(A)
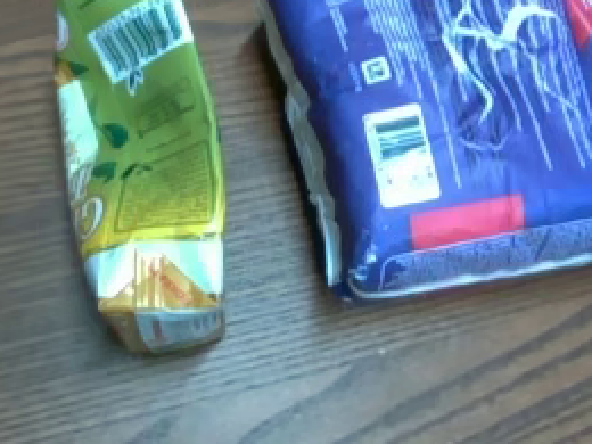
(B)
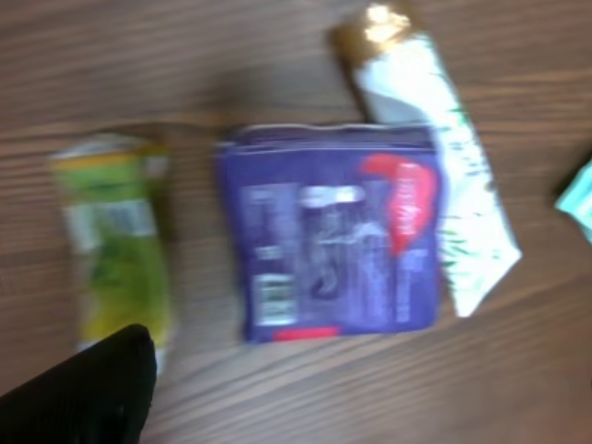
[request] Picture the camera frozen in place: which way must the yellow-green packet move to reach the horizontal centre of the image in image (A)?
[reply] right
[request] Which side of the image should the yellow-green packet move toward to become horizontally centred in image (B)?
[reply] right
